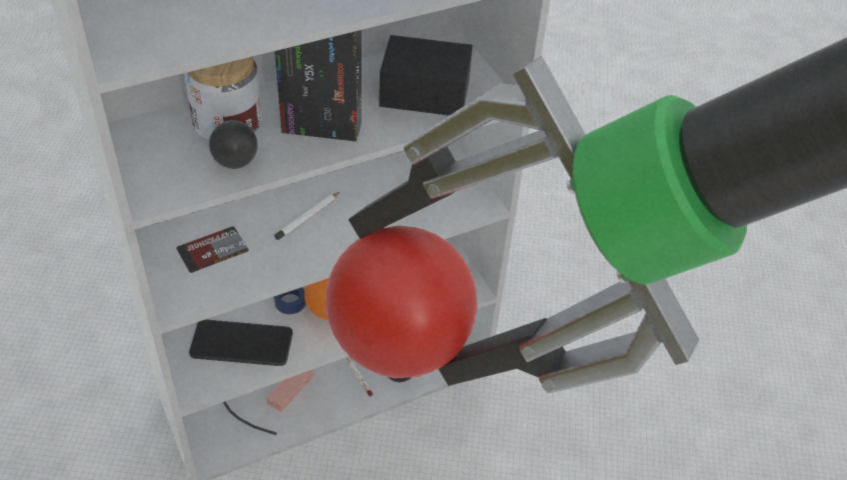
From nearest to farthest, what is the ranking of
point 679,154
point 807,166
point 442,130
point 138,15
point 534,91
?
point 807,166 → point 679,154 → point 534,91 → point 442,130 → point 138,15

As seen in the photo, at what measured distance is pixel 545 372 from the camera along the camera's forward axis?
363 mm

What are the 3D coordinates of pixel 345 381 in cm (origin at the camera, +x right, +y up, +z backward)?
(-13.4, -24.2, -165.0)

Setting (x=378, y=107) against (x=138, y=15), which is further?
(x=378, y=107)

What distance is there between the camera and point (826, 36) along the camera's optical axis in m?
2.441

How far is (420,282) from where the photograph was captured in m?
0.358

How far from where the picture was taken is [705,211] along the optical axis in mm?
296

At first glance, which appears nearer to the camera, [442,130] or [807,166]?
[807,166]

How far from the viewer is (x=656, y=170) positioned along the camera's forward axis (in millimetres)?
291

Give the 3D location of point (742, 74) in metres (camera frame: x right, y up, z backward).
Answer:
(0.766, 0.397, -2.316)

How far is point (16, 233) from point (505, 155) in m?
1.735

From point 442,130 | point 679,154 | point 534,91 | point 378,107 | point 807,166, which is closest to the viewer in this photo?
point 807,166

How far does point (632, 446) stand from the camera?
159.9cm

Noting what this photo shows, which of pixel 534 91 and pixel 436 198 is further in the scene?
pixel 436 198

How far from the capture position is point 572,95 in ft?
7.321

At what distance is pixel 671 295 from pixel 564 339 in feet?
0.134

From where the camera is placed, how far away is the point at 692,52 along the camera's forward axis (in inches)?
93.25

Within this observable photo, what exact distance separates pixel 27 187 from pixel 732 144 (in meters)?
1.890

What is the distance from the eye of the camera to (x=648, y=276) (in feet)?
1.028

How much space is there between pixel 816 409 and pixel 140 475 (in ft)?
3.732

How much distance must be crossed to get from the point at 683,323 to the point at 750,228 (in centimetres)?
172.1

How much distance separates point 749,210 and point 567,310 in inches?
3.60

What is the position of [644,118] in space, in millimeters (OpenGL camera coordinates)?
(69, 38, -301)
